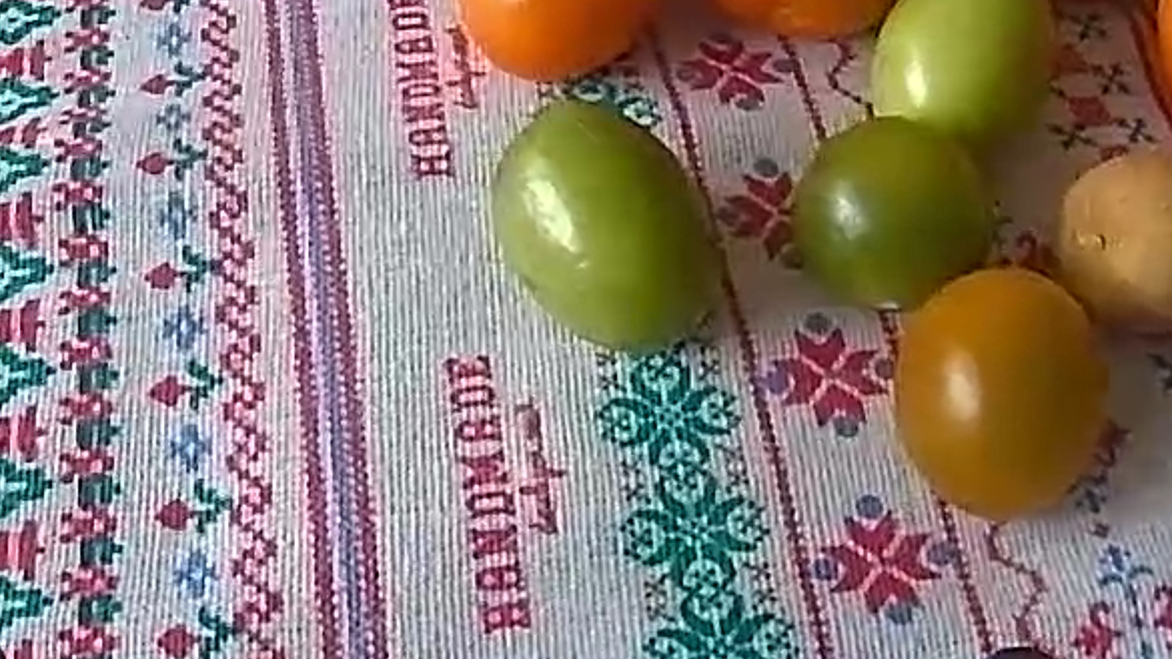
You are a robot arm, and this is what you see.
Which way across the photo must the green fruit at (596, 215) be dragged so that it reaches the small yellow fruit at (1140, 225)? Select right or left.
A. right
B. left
A

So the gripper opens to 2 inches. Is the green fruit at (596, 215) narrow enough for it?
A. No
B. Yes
B

